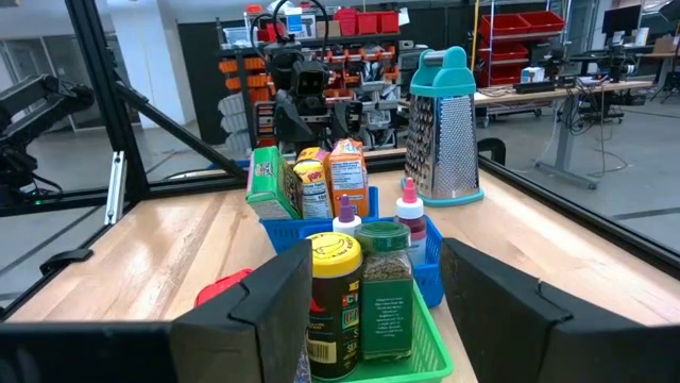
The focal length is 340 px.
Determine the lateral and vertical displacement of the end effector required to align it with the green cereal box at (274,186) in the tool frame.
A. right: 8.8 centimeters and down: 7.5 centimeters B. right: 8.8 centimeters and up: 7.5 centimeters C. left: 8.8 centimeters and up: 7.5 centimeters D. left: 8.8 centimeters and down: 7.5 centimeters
D

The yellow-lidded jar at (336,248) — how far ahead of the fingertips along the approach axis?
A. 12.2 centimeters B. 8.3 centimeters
A

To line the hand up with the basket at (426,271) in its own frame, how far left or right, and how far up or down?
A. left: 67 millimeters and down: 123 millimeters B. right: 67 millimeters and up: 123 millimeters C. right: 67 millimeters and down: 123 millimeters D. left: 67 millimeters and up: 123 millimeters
C

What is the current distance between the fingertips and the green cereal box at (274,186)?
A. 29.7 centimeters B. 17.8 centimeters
A

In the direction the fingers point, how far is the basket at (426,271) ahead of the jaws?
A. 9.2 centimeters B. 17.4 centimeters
B

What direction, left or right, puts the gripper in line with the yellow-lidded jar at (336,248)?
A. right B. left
B

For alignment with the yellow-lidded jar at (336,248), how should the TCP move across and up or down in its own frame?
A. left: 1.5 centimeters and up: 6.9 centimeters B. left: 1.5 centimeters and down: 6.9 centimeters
B

